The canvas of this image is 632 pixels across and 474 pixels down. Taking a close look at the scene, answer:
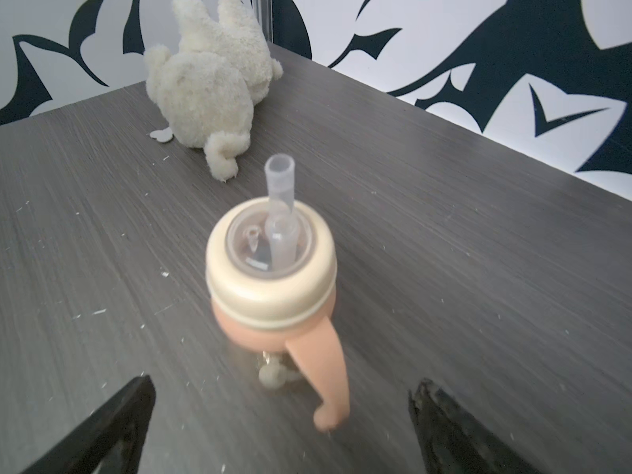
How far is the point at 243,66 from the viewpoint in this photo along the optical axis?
359mm

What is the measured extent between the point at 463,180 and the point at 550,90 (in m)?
0.162

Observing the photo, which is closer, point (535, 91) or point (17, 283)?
point (17, 283)

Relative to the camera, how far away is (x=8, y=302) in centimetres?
20.3

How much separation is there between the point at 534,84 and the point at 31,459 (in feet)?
1.987

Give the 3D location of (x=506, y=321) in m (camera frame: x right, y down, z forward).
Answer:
(0.154, 0.064, 0.233)

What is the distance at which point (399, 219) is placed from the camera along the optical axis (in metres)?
0.298

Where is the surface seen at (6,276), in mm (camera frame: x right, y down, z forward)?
(-289, 34, 218)

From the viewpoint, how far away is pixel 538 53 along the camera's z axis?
0.366 m

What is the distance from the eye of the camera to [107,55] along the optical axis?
468 mm

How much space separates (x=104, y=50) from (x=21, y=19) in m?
0.110

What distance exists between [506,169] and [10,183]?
2.049 feet

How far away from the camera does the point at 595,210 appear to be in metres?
0.329

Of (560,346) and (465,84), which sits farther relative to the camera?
(465,84)

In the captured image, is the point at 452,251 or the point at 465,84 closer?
the point at 452,251

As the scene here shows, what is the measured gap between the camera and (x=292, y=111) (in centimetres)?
43.4

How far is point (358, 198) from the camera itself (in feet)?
1.031
